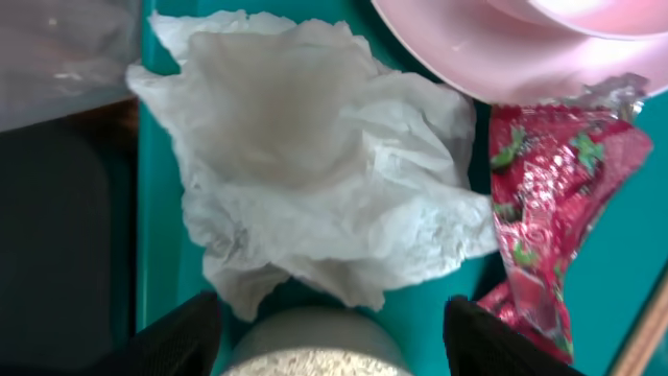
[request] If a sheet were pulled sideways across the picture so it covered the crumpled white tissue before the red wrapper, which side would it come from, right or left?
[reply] left
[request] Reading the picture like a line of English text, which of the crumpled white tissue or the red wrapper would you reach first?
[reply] the crumpled white tissue
